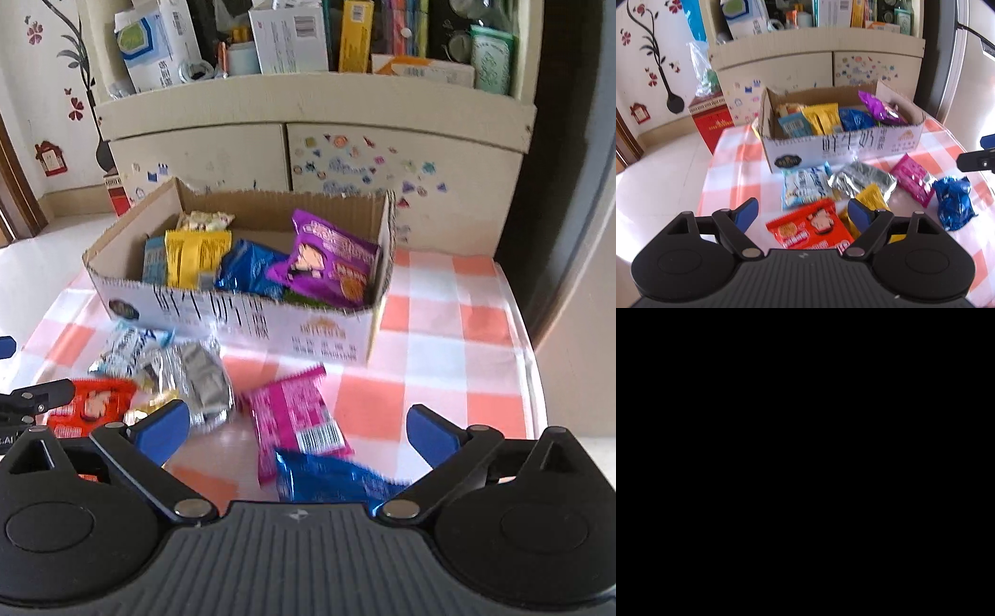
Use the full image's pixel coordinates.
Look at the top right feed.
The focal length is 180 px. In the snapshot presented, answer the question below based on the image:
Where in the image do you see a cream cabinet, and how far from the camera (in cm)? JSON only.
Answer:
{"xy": [819, 62], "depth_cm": 34.8}

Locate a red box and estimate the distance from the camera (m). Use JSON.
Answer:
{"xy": [711, 123], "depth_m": 0.596}

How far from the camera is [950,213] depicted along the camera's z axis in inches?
6.58

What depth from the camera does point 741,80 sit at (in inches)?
13.89

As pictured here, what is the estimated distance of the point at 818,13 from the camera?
274mm

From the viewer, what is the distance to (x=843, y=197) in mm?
249

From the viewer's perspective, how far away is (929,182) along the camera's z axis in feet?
0.75

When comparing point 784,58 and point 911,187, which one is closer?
point 911,187

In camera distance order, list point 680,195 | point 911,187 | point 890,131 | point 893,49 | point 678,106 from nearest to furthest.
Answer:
point 911,187
point 890,131
point 893,49
point 680,195
point 678,106

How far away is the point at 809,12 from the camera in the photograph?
0.989 feet

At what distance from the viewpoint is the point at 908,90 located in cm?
41.5

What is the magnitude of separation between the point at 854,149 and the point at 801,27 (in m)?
0.28

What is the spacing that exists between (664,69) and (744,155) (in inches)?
32.77

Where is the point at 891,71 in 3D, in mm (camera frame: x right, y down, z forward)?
(225, -225, 372)

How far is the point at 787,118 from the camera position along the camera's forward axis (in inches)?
11.90

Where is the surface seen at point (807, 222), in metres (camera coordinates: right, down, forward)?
(0.005, 0.077, 0.204)

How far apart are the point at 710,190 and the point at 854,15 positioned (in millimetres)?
477

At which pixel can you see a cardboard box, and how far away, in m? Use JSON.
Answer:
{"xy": [843, 152], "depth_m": 0.272}

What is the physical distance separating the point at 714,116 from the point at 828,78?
0.44 m

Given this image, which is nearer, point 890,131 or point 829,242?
point 829,242
